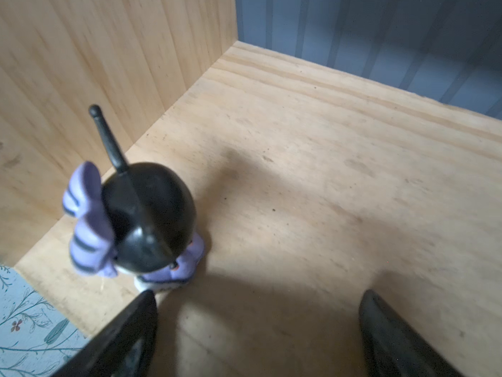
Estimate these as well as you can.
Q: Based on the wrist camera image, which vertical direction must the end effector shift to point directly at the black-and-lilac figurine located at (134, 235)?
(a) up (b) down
(a)
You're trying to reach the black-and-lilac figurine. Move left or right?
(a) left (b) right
(a)
